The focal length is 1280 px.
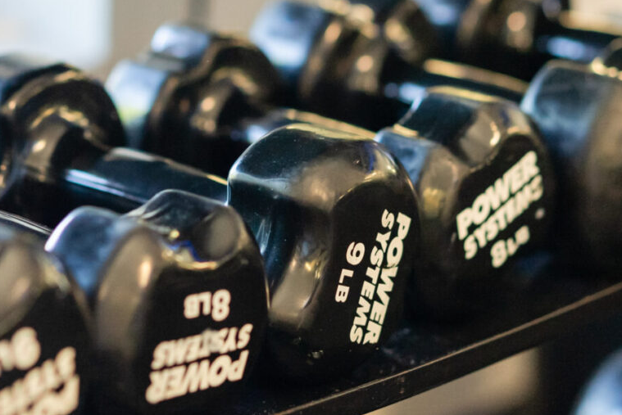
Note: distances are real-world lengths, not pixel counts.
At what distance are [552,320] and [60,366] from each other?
0.98ft

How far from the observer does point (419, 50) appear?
946mm

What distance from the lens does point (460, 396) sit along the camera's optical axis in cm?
192

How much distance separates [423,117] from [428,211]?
0.23ft

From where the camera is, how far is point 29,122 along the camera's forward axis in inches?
26.9

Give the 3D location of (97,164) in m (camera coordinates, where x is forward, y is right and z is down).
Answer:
(0.68, -0.12, -0.02)

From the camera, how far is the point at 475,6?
0.98m

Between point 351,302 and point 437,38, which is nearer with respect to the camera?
point 351,302

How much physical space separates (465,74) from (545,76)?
117 millimetres

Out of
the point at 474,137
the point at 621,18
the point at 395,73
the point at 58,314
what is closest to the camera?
the point at 58,314

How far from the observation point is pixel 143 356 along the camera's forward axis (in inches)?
19.7

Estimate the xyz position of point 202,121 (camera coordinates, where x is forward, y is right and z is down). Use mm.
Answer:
(756, -65, -51)

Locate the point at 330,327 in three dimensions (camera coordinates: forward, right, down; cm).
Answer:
(58, 1, 5)

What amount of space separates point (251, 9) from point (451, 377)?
40.2 inches

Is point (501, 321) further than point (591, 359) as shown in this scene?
No

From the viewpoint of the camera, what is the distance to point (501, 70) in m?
1.00

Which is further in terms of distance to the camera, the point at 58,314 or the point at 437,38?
the point at 437,38

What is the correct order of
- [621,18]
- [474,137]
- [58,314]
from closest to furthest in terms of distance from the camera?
1. [58,314]
2. [474,137]
3. [621,18]

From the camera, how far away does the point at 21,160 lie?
0.68 m

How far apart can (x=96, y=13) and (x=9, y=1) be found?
14 centimetres

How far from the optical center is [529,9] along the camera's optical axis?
988 millimetres

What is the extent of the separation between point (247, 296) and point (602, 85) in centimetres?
29

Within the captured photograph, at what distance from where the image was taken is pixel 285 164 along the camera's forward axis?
1.97 feet
